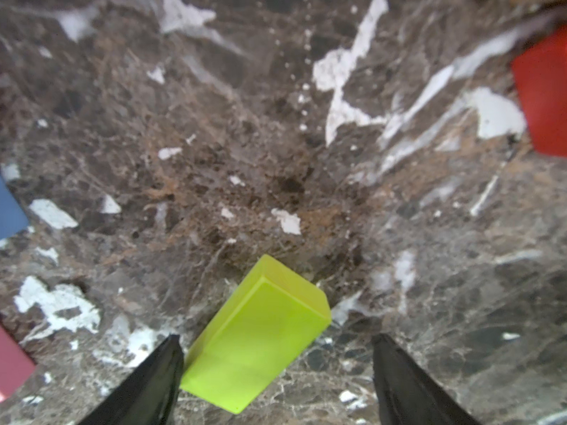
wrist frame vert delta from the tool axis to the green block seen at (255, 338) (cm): up 1.3
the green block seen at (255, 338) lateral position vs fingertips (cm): left 0.8
